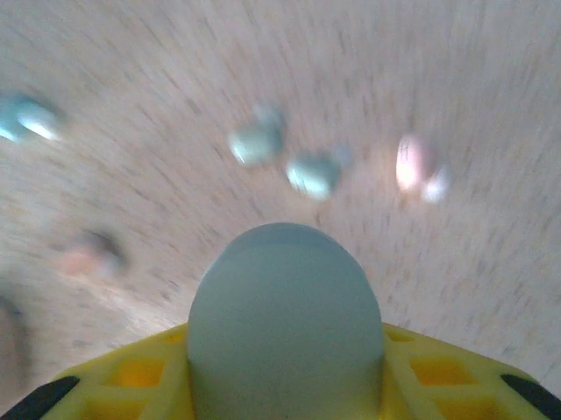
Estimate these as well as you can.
- Give me the depth of the spot at pixel x=341, y=159.
- 0.152 m.
- Tell me the distance from the viewpoint to the spot at pixel x=216, y=319.
- 0.068 m.
- depth of the spot at pixel x=527, y=158
- 0.148 m.
- Give me the range from the camera to the spot at pixel x=312, y=360.
- 0.066 m.
- Roughly how far is the spot at pixel x=341, y=159 from the spot at pixel x=312, y=360 in the actual scene?
- 0.102 m.
